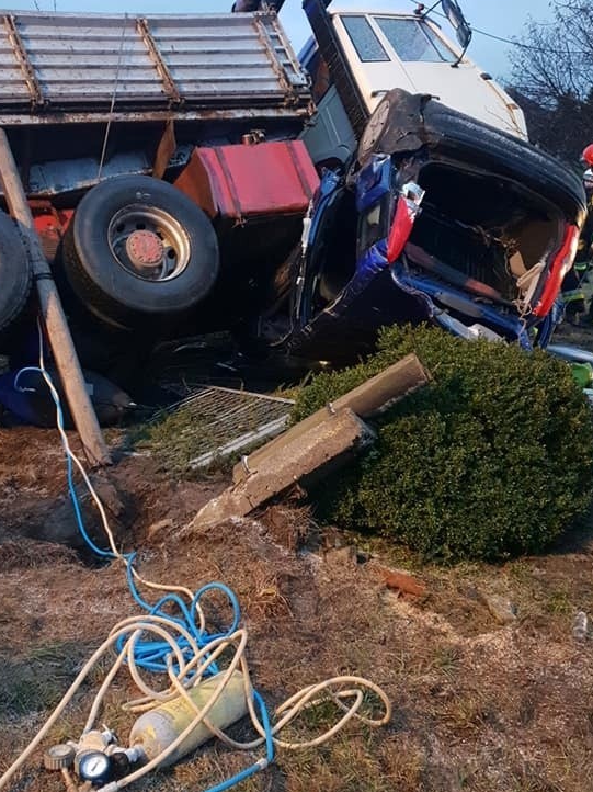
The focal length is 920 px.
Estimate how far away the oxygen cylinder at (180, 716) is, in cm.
281.4
